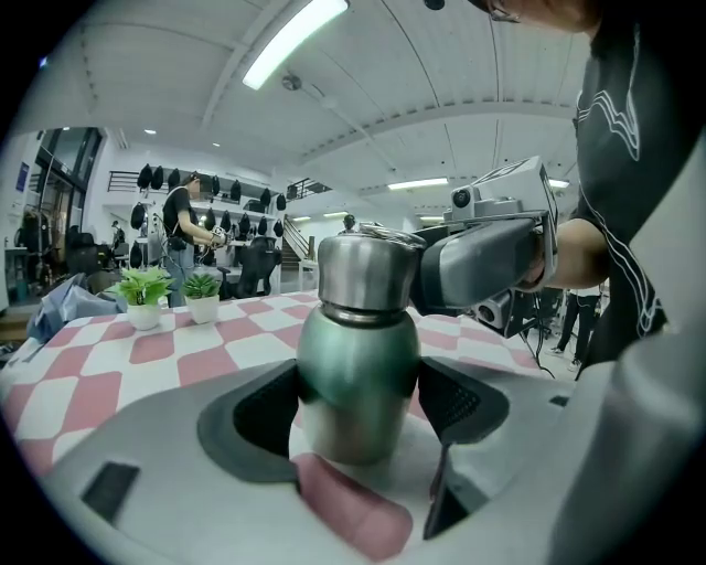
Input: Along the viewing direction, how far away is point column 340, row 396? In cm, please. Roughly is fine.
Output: around 7 cm
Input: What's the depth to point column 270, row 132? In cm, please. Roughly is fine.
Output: around 197 cm
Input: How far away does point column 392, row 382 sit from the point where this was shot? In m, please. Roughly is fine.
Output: around 0.08 m
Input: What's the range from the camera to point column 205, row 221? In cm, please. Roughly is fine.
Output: around 150 cm
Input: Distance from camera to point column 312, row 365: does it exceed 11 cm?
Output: no
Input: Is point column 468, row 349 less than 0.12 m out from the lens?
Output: no
